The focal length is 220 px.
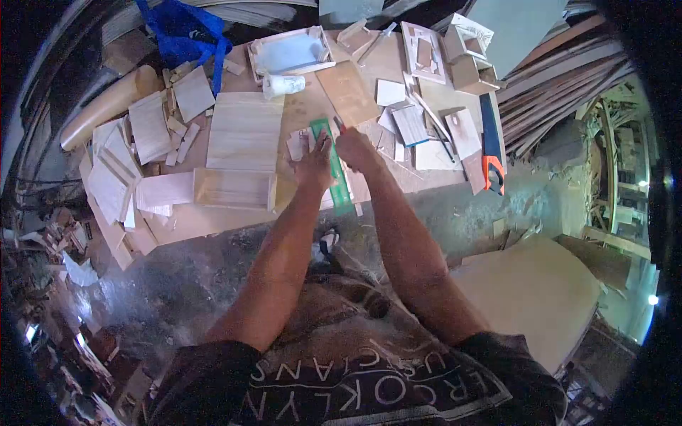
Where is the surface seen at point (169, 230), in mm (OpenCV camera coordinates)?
(-472, 44, 502)

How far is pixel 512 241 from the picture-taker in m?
1.827

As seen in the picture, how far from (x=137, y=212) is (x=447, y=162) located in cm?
97.4

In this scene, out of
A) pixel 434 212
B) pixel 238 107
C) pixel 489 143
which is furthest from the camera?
pixel 434 212

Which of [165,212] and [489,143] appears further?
[489,143]

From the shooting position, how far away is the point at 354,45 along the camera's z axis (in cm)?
48.9

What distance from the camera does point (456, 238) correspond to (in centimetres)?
157.4

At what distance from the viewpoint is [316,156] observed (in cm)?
47.7

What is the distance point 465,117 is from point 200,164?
31.68 inches

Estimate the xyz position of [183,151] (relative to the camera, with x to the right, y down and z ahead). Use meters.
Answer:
(-0.404, -0.171, 0.470)

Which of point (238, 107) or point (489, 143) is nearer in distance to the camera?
point (238, 107)

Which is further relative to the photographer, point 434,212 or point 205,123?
point 434,212

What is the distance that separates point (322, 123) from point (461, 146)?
43.2 centimetres

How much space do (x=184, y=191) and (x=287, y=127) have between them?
1.087ft

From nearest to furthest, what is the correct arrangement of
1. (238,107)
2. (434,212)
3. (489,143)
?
(238,107), (489,143), (434,212)

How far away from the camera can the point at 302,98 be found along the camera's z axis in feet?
1.686

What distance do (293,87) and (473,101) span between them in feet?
1.990

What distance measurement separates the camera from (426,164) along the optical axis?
58.3 cm

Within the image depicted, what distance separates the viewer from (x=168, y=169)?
470mm

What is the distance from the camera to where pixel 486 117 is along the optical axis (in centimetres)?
58.7

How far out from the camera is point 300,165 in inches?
18.42

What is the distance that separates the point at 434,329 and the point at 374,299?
0.112 metres

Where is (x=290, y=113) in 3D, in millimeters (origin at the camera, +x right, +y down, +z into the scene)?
(-111, -264, 518)
